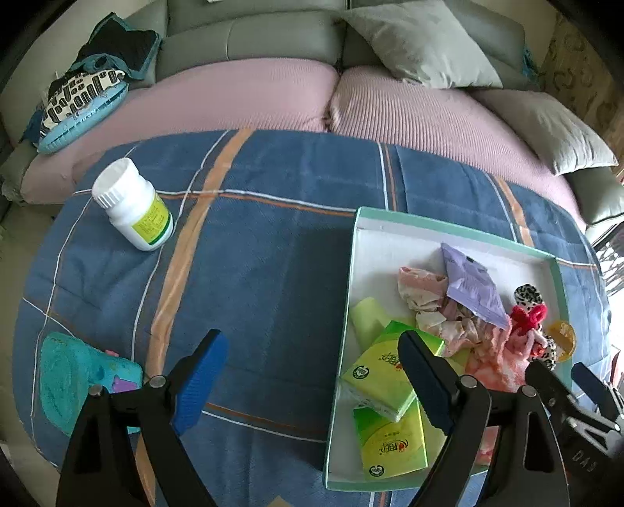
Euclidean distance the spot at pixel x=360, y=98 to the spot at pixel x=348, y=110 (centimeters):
5.8
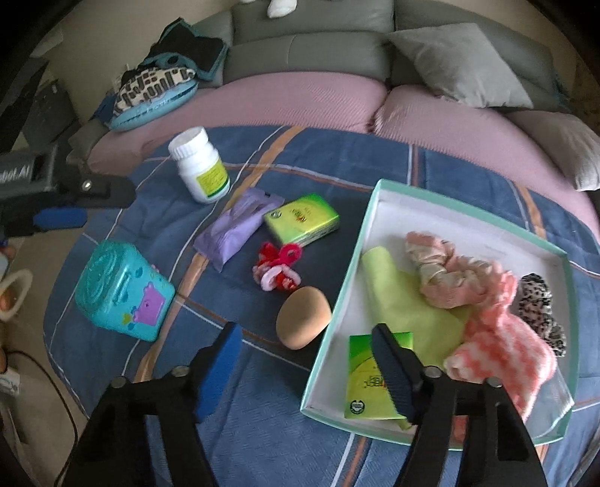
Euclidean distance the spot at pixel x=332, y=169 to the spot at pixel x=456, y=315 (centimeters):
23.1
